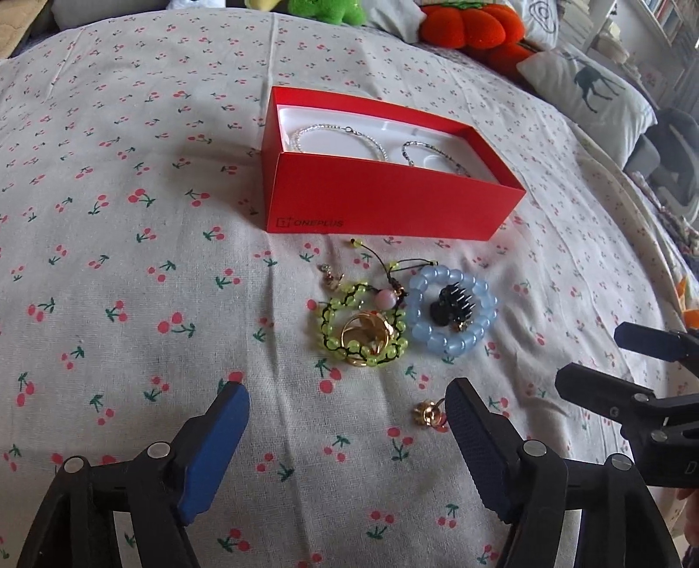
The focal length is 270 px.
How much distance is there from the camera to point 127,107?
8.09 inches

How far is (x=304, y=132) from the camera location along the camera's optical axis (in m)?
0.198

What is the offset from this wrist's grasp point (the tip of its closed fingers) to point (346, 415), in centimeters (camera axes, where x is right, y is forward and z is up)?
(-0.1, 0.9, -2.0)

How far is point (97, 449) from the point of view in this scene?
0.093m

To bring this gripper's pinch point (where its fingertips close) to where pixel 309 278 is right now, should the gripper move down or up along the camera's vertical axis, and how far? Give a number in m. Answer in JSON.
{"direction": "up", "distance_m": 0.043}

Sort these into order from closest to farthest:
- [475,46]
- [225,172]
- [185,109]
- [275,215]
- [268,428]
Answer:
[268,428] < [275,215] < [225,172] < [185,109] < [475,46]

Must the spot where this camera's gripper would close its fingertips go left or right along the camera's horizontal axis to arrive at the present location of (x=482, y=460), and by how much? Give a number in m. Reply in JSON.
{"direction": "right", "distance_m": 0.037}

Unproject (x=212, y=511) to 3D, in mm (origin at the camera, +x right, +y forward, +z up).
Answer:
(-53, 95, -84)

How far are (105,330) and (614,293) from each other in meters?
0.446

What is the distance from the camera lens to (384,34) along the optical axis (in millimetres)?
589

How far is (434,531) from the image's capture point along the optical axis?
11.1 centimetres

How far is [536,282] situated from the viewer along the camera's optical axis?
0.233 metres

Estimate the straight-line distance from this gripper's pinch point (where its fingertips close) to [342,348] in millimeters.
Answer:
25

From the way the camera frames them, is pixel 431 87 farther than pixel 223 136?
Yes

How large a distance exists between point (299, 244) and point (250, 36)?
34.6cm

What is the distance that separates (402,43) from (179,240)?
1.696 ft

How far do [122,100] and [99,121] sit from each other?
3.8 cm

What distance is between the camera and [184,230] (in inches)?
6.37

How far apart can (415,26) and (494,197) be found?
76.8 cm

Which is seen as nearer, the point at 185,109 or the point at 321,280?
the point at 321,280

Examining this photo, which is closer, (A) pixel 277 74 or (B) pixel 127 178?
(B) pixel 127 178

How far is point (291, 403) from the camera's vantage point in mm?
135

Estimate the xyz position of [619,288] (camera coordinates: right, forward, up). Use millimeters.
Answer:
(325, 290, 7)

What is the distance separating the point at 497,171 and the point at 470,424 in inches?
8.54

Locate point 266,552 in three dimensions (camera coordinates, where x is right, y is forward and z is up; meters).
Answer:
(-0.032, 0.092, -0.099)

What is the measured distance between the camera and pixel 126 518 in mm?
81

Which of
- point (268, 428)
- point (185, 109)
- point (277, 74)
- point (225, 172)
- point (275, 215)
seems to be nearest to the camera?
point (268, 428)
